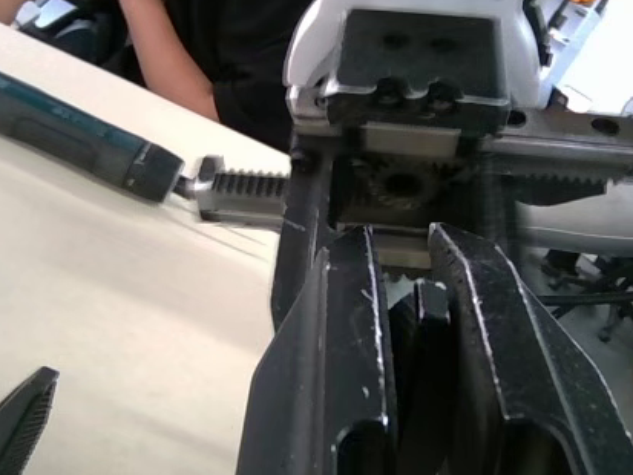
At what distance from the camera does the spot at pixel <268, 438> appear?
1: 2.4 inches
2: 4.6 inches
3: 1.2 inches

1: 2.4 inches

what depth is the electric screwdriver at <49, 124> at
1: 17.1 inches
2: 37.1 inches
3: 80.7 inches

1: 17.1 inches

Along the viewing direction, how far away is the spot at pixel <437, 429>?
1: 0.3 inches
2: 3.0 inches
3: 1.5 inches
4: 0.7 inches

2: 3.0 inches

